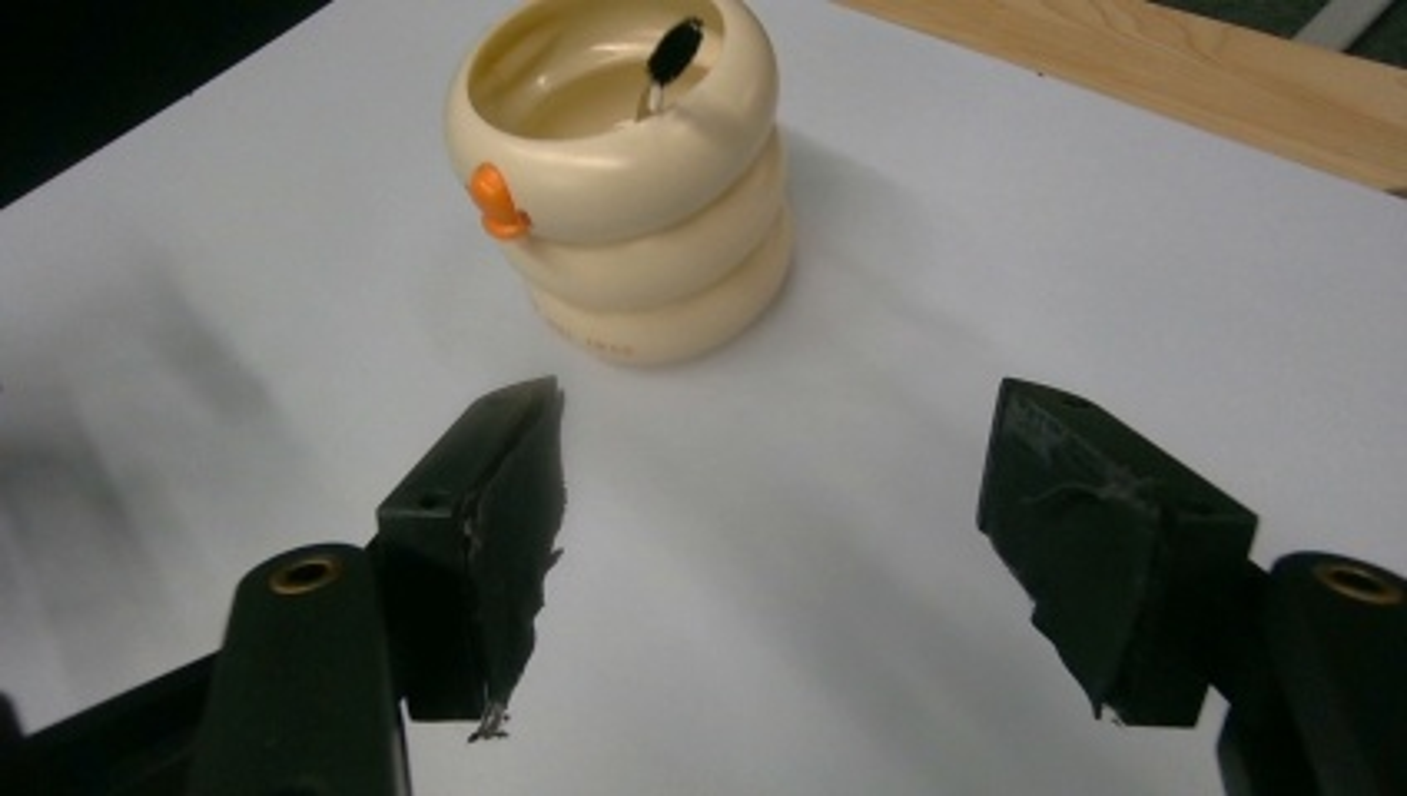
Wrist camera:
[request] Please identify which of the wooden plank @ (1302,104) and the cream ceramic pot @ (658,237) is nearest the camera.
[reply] Looks like the cream ceramic pot.
